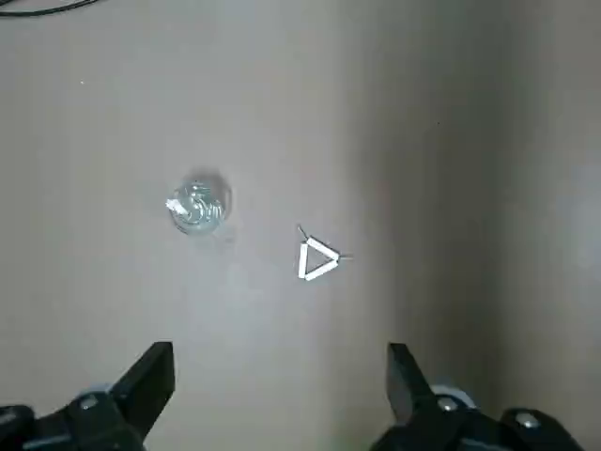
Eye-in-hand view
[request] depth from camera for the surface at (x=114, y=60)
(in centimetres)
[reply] 54.3 centimetres
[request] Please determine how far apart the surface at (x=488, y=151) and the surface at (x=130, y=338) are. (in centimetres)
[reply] 66.1 centimetres
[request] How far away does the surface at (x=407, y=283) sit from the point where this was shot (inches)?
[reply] 23.5 inches
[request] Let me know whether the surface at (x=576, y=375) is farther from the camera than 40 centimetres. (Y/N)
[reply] Y
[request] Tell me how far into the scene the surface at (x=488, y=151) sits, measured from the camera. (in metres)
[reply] 0.558 metres
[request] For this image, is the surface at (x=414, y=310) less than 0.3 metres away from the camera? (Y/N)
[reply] N
